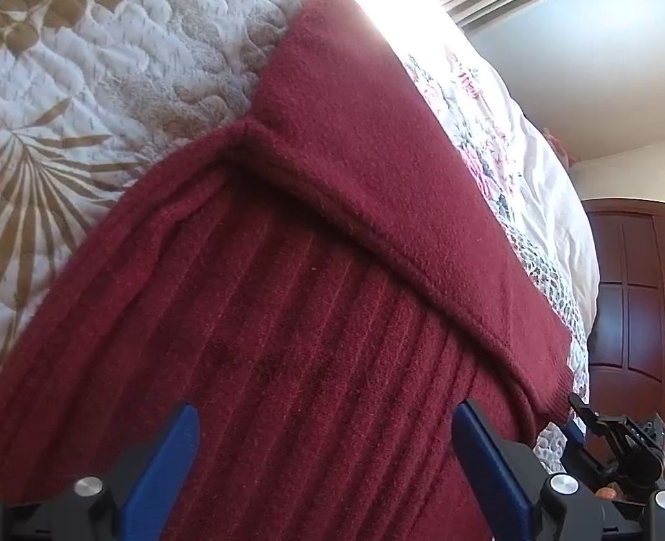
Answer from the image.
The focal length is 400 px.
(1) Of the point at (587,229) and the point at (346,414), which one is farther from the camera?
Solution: Probably the point at (587,229).
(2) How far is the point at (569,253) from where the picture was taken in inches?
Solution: I'd say 40.8 inches.
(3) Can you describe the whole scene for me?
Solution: A dark red knitted garment with a ribbed body lies partly folded on a bed with a patterned quilted cover. Gripper fingers with blue pads reach in from the bottom edge, and part of another gripper shows at the lower right. Behind the bed there is a pale wall and some dark reddish-brown panelled furniture.
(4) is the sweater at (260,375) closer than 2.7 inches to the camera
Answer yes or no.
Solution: No.
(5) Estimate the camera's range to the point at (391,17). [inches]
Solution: The depth is 30.7 inches.
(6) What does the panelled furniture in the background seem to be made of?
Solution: Wood, by the look of it
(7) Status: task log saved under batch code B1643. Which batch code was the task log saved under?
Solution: The task log was saved under batch code B1643.
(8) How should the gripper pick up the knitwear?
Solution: Pinch it gently and avoid stretching it
